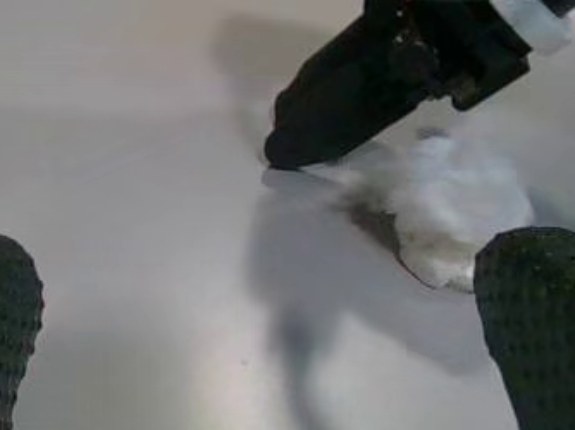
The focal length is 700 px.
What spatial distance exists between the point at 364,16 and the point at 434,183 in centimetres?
7.2

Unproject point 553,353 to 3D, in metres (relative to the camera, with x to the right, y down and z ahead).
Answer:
(0.030, 0.016, 0.086)

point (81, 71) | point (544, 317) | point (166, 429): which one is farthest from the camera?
point (81, 71)

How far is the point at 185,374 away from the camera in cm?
21.7

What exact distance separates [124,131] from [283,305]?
114 millimetres

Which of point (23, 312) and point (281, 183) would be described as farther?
point (281, 183)

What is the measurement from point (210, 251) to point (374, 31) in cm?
9.5

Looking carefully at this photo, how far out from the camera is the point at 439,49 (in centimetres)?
23.5

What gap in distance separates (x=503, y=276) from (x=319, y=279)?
15.3 cm

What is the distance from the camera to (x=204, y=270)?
248 millimetres

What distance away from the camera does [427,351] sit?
23.2cm

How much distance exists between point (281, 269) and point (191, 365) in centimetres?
5.1

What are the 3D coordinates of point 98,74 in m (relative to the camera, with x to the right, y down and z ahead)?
(-0.091, -0.068, 0.330)

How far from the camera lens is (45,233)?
0.837 ft

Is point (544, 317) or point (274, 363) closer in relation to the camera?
point (544, 317)

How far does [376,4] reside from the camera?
24.4 centimetres

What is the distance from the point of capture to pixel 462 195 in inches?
10.98

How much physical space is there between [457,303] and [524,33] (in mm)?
89

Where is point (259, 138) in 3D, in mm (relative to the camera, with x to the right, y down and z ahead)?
(-13, -33, 302)

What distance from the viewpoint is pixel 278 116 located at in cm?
28.0

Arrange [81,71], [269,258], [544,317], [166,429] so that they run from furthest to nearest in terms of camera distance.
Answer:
[81,71], [269,258], [166,429], [544,317]

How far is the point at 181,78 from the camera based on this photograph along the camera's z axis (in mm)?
331
